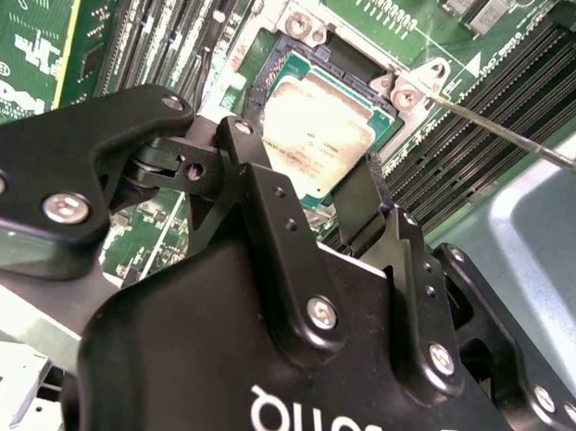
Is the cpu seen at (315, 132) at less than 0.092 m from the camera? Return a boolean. False
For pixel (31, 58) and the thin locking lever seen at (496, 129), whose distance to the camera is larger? Pixel (31, 58)
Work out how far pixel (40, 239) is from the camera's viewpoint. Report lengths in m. 0.057 m
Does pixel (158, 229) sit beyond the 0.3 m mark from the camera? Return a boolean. False
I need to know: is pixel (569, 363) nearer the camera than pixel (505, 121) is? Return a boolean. True
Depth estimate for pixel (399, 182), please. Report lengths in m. 0.162 m
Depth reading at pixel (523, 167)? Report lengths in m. 0.158 m
